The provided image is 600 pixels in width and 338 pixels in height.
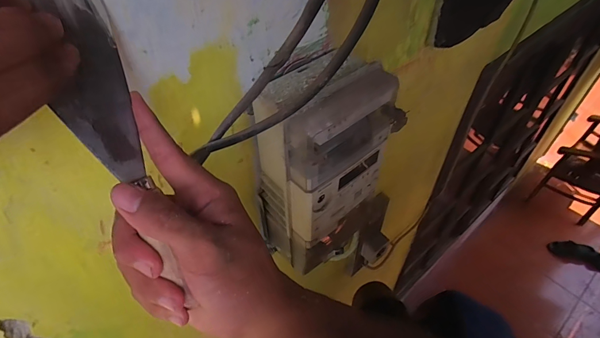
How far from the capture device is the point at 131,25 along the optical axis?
24.0cm

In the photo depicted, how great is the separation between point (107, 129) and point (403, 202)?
35.65 inches

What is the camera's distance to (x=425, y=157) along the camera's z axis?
902 millimetres

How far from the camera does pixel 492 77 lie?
76.3 centimetres

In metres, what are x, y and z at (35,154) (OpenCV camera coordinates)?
(-0.186, -0.010, 0.244)

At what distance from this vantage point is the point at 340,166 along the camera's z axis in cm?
36.8

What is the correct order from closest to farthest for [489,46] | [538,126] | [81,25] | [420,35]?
[81,25] → [420,35] → [489,46] → [538,126]

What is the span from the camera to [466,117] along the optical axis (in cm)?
85.8

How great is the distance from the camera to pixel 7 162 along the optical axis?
0.23 m

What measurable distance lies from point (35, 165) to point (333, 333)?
0.27m

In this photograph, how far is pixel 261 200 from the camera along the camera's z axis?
0.44m

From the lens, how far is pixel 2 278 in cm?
28.1

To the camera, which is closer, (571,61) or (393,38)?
(393,38)

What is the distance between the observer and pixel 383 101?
1.123ft

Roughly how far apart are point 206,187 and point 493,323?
6.431 feet

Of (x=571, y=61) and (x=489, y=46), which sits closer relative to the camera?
(x=489, y=46)

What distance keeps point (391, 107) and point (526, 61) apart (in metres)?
0.87

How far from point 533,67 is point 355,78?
3.285ft

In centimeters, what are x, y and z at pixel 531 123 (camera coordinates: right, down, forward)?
(128.9, -25.5, 193.6)

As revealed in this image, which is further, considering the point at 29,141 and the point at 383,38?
the point at 383,38

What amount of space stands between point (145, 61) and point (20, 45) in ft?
0.40

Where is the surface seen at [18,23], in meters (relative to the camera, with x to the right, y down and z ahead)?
(-0.113, -0.059, 0.140)

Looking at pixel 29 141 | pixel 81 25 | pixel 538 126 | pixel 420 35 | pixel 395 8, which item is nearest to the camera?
pixel 81 25
